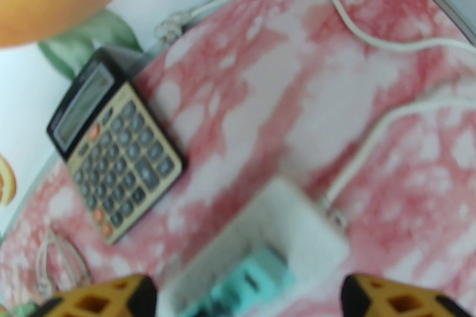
The forward distance from the fingertips along the tool axis to the teal plug @ x=261, y=272 is 46 millimeters.
Measured sideways from the fingers, the position of the teal plug @ x=261, y=272 is 5 millimeters right.
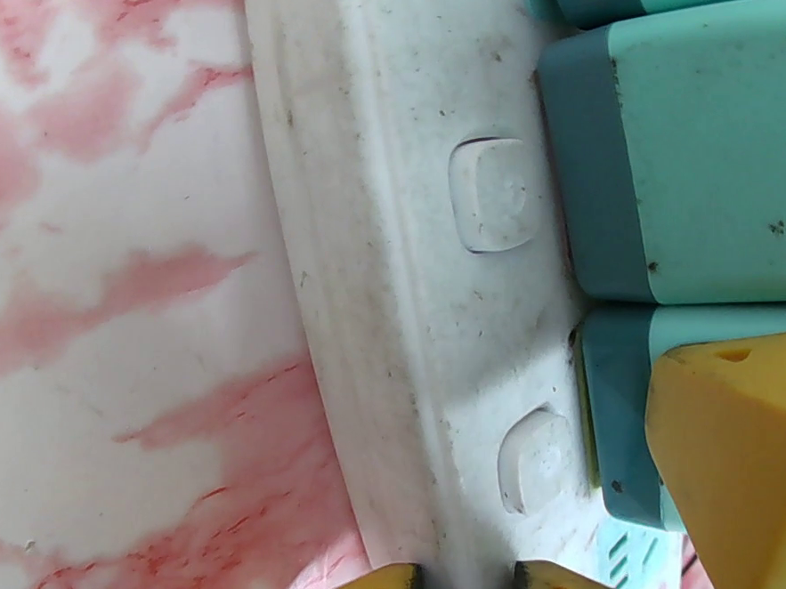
The forward distance from the fingertips along the tool axis to the end teal cube plug @ x=615, y=409 is 11 millimeters.
Measured sideways from the fingers, the position of the dirty white plastic power strip @ x=384, y=187 is 4 millimeters left.
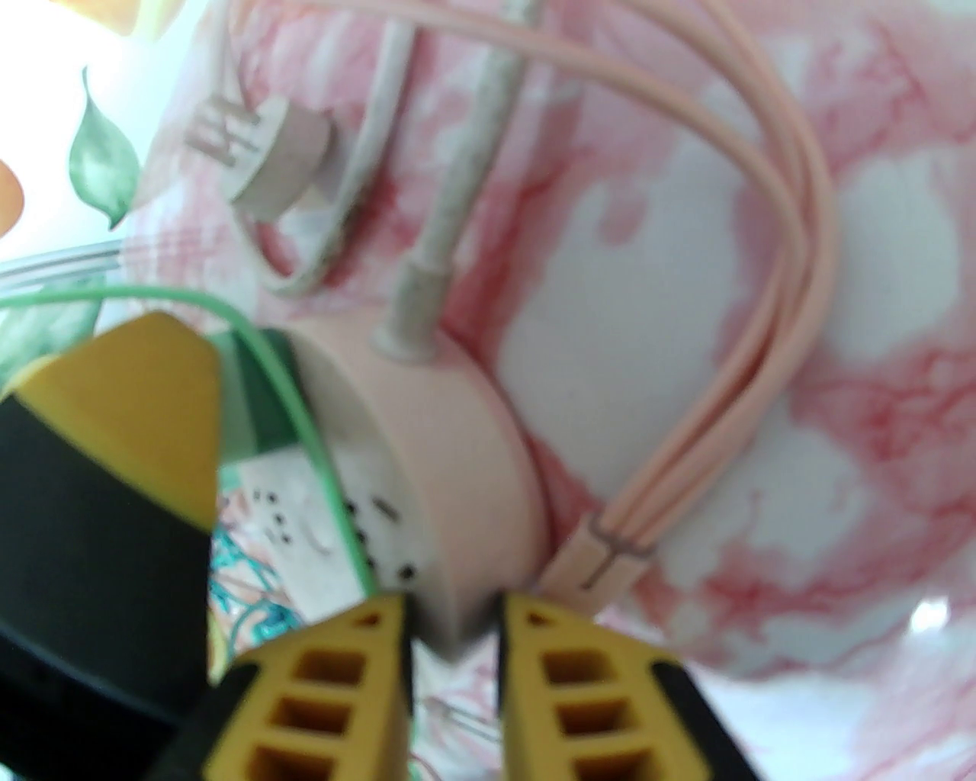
The forward distance from the fingertips along the tool axis to the pink socket @ x=457, y=457 is 15 millimeters.
Measured sideways from the fingers, the position of the pink socket @ x=457, y=457 is 2 millimeters left.
